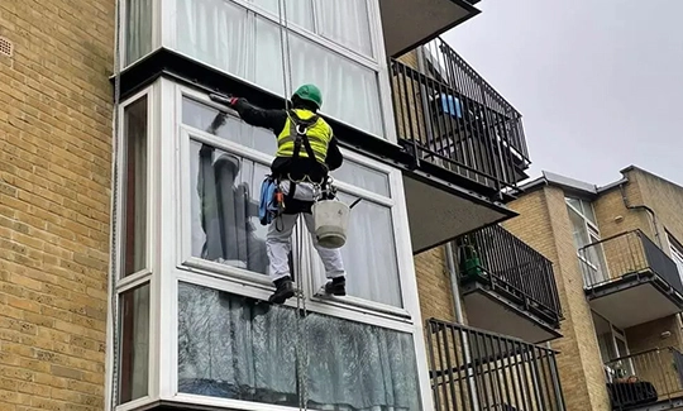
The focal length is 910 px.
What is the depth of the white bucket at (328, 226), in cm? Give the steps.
Endpoints: (331, 199), (331, 248)
Physical size ≈ 32.6 cm
Size in the image = 248 − 199 = 49 px
Distance = focal length × physical size ÷ size in the image = 910 × 32.6 ÷ 49 = 605.4 cm
